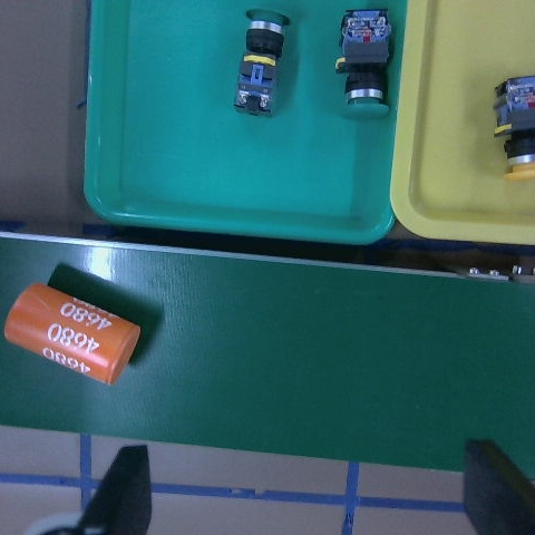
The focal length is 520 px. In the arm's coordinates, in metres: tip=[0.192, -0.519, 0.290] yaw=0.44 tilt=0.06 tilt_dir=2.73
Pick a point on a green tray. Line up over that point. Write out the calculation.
Green tray: pixel (182, 162)
Going straight down, the gripper lands at: (295, 326)
Gap right in the image ≈ -0.091 m
Gap up in the image ≈ 0.130 m
Image right, in the arm's axes = (cos(yaw), sin(yaw)) = (cos(0.44), sin(0.44)) = (0.905, 0.426)
Image up, in the arm's axes = (-sin(yaw), cos(yaw)) = (-0.426, 0.905)
Move = gap right * image right + gap up * image up = -0.091 * (0.905, 0.426) + 0.130 * (-0.426, 0.905) = (-0.138, 0.079) m
New position = tip + move = (0.192, -0.519) + (-0.138, 0.079) = (0.054, -0.440) m
Distance to move = sqrt((-0.138)^2 + 0.079^2) = 0.159 m
Lined up to begin with (within 0.02 m)? 0.159 >= 0.02, so no
